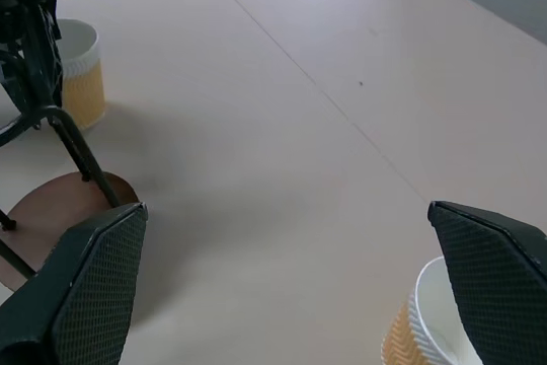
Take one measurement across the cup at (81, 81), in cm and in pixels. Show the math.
True size: about 10.0 cm
Edge pixels: (77, 20), (85, 128)
Size in pixels = sqrt((85 - 77)^2 + (128 - 20)^2) = 108 px
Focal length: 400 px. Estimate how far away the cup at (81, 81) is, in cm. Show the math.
Distance = focal length * true size / size in pixels = 400 * 10.0 / 108 = 37.0 cm
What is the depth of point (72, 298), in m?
0.063
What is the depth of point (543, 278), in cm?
6.5
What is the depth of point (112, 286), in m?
0.079
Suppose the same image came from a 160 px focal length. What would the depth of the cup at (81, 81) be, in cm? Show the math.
Distance = focal length * true size / size in pixels = 160 * 10.0 / 108 = 14.8 cm
